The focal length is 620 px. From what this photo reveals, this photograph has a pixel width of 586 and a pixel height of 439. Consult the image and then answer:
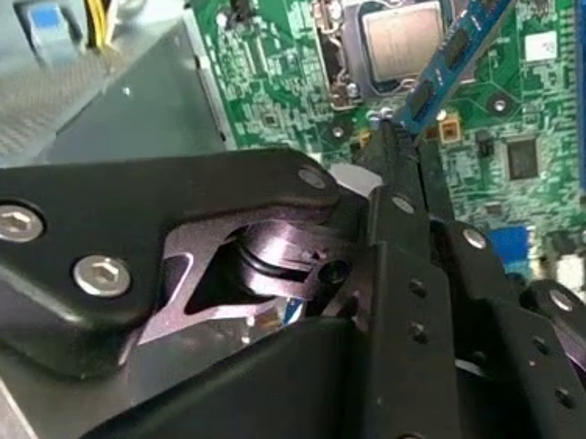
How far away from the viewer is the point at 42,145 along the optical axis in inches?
6.75

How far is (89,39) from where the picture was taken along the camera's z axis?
10.54 inches

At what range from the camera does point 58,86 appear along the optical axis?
0.23 meters

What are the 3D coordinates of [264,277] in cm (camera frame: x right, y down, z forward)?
(-0.5, 1.1, 11.5)

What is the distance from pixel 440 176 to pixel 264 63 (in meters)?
0.15

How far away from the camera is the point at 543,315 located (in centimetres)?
11.4

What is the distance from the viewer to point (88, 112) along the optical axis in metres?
0.19

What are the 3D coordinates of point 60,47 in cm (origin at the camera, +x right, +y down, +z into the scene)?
(-10.7, -8.0, 29.2)

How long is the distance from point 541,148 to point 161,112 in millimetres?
171

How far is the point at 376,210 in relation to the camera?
119mm

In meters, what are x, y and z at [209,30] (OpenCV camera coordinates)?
(-0.036, -0.083, 0.272)

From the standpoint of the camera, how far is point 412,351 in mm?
81

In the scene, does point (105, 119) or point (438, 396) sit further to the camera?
point (105, 119)

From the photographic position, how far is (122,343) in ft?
0.25

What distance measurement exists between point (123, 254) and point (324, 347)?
0.096 feet

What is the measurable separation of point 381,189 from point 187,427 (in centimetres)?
7.3

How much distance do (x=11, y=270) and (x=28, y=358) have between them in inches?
0.44

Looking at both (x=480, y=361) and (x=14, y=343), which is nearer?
(x=14, y=343)

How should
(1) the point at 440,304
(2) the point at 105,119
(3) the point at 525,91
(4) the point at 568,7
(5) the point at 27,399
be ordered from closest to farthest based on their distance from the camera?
(5) the point at 27,399 < (1) the point at 440,304 < (2) the point at 105,119 < (4) the point at 568,7 < (3) the point at 525,91

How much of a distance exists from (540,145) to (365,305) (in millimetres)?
222

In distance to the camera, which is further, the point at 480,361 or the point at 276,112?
the point at 276,112

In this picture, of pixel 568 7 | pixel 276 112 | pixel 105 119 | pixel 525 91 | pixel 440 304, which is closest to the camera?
pixel 440 304

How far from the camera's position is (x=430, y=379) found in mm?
77
